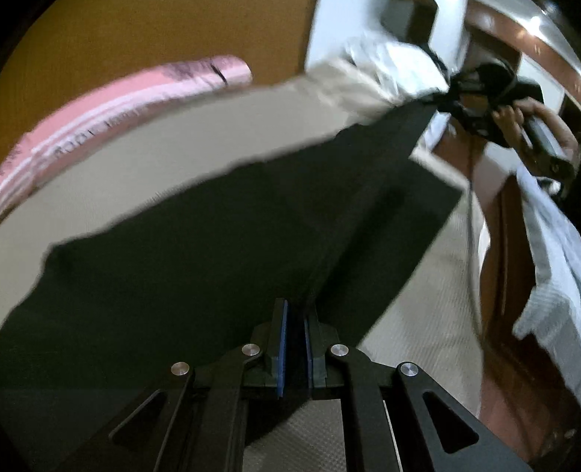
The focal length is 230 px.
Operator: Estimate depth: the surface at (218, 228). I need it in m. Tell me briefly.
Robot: Somewhere near 0.189 metres.
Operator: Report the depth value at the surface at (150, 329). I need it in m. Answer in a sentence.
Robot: I'd estimate 0.125 metres.
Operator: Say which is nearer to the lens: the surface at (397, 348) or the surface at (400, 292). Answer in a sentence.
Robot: The closer one is the surface at (397, 348).
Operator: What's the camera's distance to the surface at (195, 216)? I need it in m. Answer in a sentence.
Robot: Its depth is about 0.196 metres.
